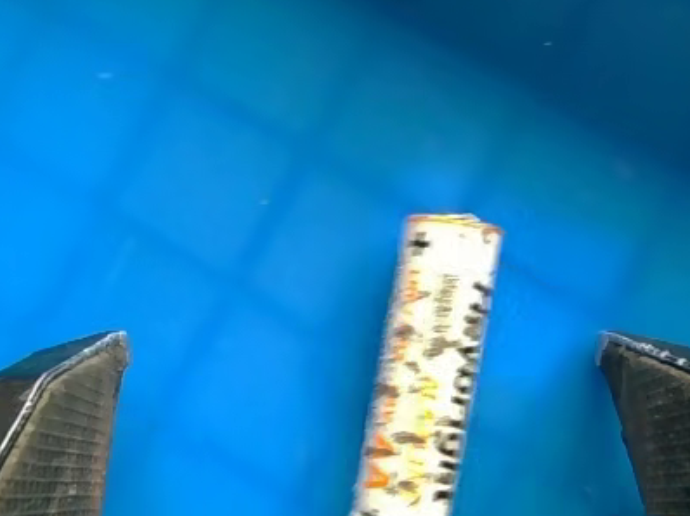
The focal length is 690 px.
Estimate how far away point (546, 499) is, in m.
0.11
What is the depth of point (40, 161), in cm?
12.0
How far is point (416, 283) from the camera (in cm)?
10.0
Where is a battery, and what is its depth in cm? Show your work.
Position in the image: (436, 335)
Endpoints: (380, 372), (474, 390)
Apparent size = √((474 - 380)² + (390 - 372)²) = 96 px
True size ≈ 1.4 cm
Distance = focal length × true size / apparent size = 690 × 1.4 / 96 = 10.1 cm
